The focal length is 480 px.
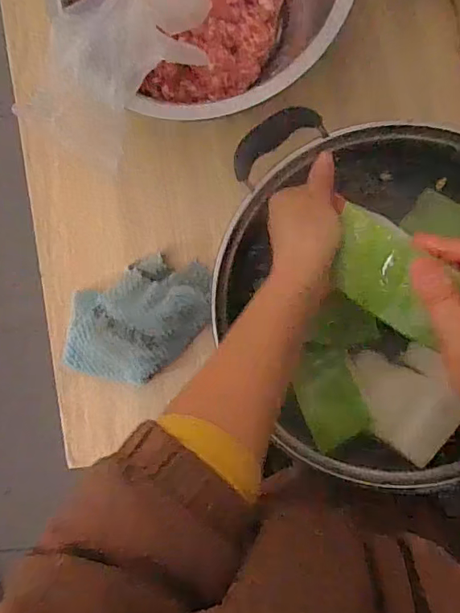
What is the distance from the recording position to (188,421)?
26.4 centimetres

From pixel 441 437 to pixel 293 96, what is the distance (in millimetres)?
372

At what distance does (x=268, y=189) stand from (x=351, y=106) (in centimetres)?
20.5

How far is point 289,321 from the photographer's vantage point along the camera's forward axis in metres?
0.308

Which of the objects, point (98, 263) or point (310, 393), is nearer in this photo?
point (310, 393)

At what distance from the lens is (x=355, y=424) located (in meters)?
0.378

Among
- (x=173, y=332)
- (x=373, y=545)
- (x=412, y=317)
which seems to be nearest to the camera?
(x=373, y=545)

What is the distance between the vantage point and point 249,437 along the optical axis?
275 mm

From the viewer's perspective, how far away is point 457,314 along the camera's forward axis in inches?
10.50

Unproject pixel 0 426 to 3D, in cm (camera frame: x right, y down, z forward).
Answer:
(-78.2, 40.9, 165.7)

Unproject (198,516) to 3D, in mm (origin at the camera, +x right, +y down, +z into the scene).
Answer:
(-15, 100, 231)

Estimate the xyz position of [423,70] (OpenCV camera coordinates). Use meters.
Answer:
(0.199, -0.243, 0.481)

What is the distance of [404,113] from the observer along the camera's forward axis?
49.1 centimetres

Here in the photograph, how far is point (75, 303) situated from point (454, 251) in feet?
1.221

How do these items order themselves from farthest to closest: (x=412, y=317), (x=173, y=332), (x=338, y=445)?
(x=173, y=332), (x=338, y=445), (x=412, y=317)

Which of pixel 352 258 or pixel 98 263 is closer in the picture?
pixel 352 258

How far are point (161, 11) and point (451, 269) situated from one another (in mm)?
340

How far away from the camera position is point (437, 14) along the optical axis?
468mm

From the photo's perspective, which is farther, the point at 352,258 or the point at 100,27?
the point at 100,27

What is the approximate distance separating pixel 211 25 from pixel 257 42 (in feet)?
0.160

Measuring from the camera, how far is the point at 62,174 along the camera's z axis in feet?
1.709

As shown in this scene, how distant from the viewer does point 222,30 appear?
0.452 m

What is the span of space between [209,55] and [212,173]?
0.110 metres
